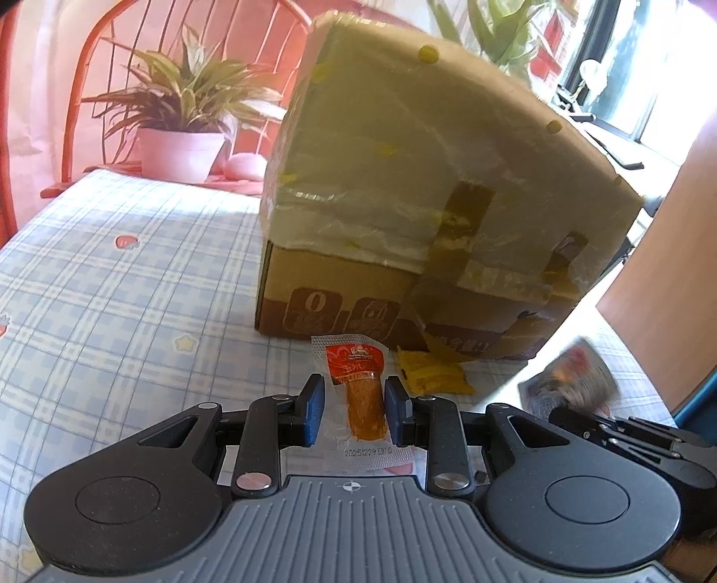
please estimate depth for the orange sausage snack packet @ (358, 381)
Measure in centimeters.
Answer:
around 14.3 cm
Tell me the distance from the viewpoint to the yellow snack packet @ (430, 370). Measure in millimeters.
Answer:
around 263 mm
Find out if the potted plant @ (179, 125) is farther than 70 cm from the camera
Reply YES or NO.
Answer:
NO
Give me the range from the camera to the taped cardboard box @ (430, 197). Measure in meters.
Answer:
around 0.183 m
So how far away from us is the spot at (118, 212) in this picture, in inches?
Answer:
around 12.0 in
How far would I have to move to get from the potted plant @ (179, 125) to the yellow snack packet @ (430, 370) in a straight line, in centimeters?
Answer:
around 47.7 cm
